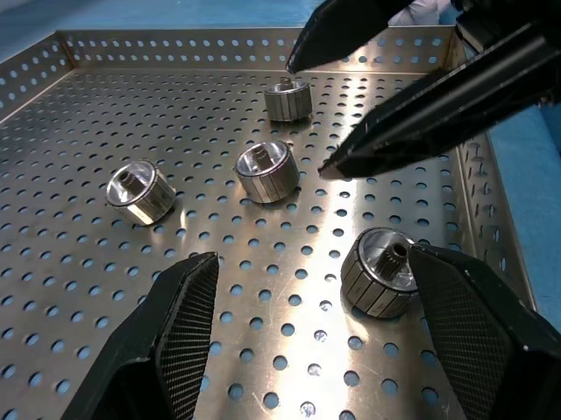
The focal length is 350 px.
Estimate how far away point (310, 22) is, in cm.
17.9
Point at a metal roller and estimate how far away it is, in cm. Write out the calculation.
Location: (266, 168)
Endpoints: (255, 145), (281, 198)
Apparent span = sqrt((281 - 255)^2 + (198 - 145)^2) = 59 px
True span: about 3.7 cm
Distance from the camera = focal length * true span / apparent span = 350 * 3.7 / 59 = 21.9 cm
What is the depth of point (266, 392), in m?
0.140
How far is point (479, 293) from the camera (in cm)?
7.1
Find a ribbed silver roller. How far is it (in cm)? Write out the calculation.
Location: (377, 276)
Endpoints: (375, 228), (381, 317)
Apparent span = sqrt((381 - 375)^2 + (317 - 228)^2) = 89 px
True span: about 4.0 cm
Distance from the camera = focal length * true span / apparent span = 350 * 4.0 / 89 = 15.7 cm
